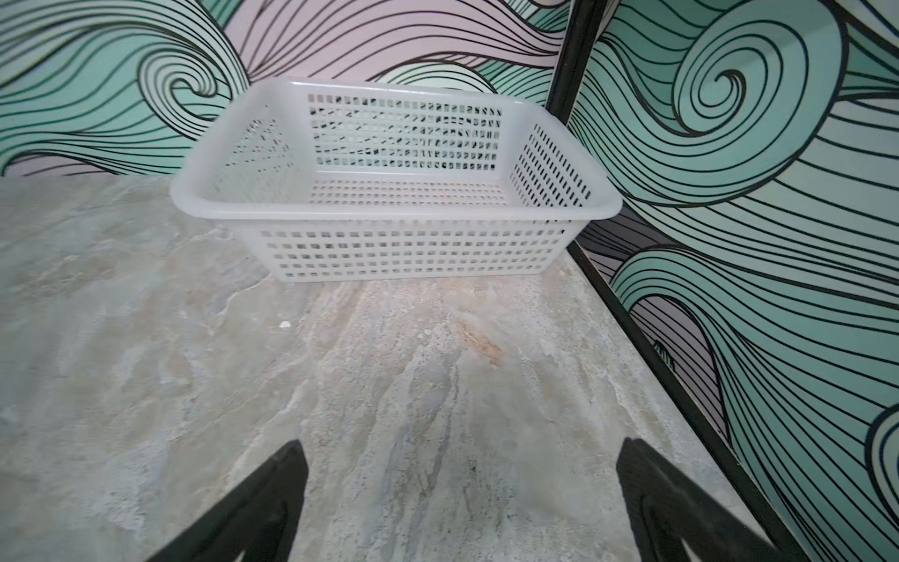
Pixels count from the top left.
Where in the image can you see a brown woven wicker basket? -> No brown woven wicker basket in view
How long is the basket at column 396, row 252, measured along its longest visible side (mm)? Leave out the unit. -> 347
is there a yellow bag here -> No
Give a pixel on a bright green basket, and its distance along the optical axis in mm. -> No bright green basket in this image
